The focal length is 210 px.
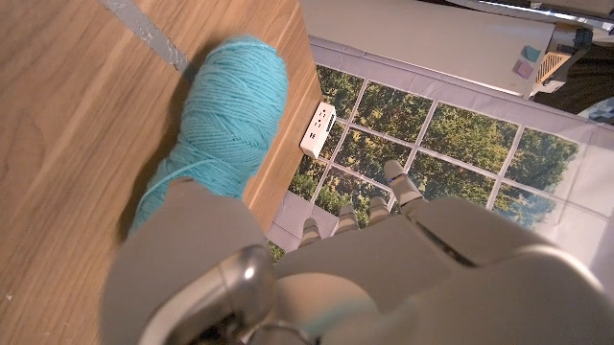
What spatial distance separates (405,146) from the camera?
599mm

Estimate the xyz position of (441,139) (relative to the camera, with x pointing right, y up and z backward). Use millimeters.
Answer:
(373, 94, -571)

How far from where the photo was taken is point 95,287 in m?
0.247

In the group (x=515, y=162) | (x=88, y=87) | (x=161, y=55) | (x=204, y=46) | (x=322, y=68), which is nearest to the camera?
(x=88, y=87)

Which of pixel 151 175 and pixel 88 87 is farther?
pixel 151 175

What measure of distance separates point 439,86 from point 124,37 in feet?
2.238

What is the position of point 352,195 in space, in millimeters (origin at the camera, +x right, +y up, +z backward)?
(144, -46, -613)

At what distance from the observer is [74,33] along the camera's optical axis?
15.8cm

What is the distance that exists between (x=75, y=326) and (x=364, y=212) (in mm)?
557

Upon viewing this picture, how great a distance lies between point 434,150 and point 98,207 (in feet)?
2.203

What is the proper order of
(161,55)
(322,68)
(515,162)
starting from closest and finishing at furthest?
(161,55)
(515,162)
(322,68)

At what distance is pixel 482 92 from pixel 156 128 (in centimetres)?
72.6

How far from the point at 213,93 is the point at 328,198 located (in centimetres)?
47.3

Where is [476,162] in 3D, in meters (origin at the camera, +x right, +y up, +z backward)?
(0.438, 0.035, -0.538)

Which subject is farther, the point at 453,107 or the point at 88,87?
the point at 453,107

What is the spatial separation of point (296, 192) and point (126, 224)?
17.96 inches

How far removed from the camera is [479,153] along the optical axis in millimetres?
539

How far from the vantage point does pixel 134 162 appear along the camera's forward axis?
0.758 feet

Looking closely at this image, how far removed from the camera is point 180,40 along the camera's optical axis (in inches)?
8.86

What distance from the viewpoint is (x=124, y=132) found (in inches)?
8.32

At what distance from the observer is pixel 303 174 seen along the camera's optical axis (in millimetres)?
671

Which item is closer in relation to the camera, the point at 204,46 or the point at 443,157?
the point at 204,46

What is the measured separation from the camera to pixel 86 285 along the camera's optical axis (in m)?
0.237
